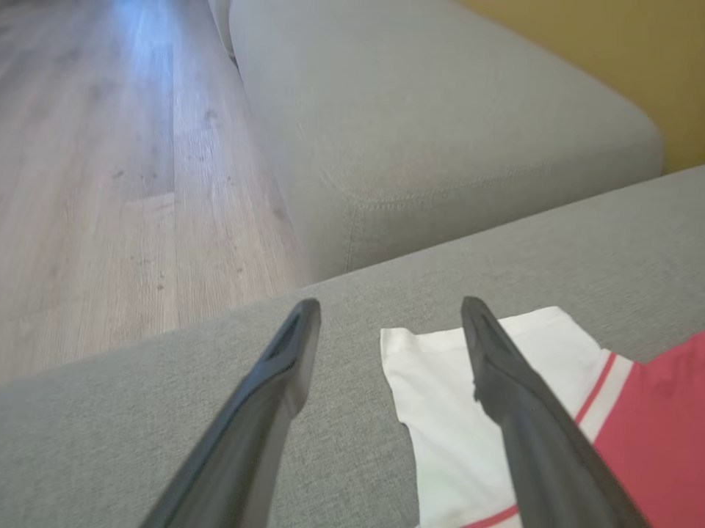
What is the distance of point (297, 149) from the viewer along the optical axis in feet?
1.683

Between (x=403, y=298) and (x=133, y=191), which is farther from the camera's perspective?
(x=133, y=191)

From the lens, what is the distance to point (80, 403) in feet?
0.787

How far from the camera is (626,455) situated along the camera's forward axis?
0.169 metres

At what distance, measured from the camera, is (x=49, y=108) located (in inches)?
54.18

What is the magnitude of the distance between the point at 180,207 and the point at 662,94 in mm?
1028

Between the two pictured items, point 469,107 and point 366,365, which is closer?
point 366,365

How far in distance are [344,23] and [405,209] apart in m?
0.517

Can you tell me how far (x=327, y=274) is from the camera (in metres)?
0.474

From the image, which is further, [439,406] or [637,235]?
[637,235]

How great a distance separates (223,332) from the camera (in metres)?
0.271

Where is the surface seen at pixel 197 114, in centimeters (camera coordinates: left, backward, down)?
(52.0, -128.0, -50.6)

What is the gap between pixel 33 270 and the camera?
0.831 meters

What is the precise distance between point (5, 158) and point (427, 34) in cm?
130.0

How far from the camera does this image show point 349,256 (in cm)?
43.7

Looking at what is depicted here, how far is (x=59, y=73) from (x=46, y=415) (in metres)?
1.928

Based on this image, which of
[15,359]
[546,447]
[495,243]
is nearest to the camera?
[546,447]

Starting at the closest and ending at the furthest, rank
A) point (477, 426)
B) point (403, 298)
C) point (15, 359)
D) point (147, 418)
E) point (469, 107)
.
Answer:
point (477, 426)
point (147, 418)
point (403, 298)
point (469, 107)
point (15, 359)

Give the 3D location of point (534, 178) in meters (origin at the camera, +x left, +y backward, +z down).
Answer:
(-0.231, -0.437, -0.109)

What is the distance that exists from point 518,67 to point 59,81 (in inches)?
70.51

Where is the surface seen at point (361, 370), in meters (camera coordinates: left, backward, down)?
(-0.006, -0.227, 0.068)

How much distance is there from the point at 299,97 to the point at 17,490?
1.746 feet

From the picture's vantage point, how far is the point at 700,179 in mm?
367
